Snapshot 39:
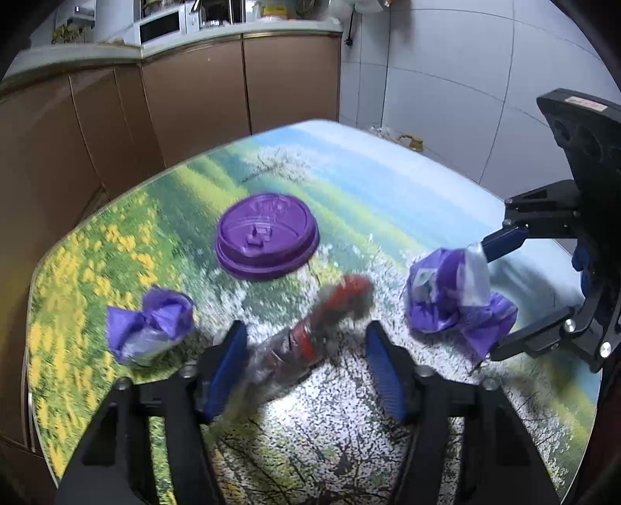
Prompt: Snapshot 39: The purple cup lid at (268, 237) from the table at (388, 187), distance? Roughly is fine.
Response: 16 cm

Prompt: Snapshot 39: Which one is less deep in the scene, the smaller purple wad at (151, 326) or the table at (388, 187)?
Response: The smaller purple wad

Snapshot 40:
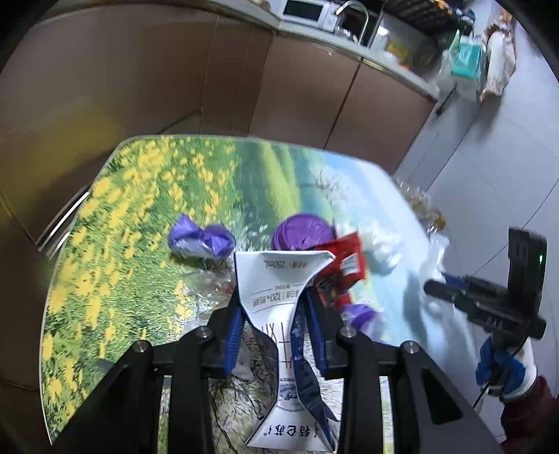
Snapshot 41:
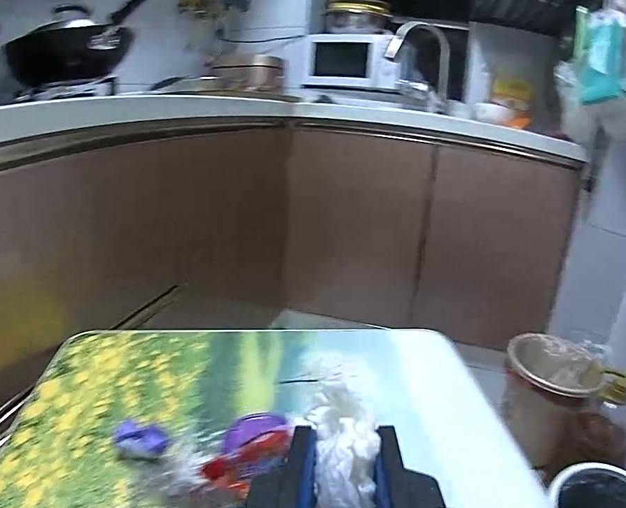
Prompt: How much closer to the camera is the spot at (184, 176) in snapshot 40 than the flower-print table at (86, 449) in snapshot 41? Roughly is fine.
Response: 9 cm

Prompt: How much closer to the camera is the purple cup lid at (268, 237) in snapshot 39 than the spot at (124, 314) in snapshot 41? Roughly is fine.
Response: 55 cm

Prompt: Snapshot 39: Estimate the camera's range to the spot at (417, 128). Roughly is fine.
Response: 77 cm

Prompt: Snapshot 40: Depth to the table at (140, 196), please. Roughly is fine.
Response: 24 cm

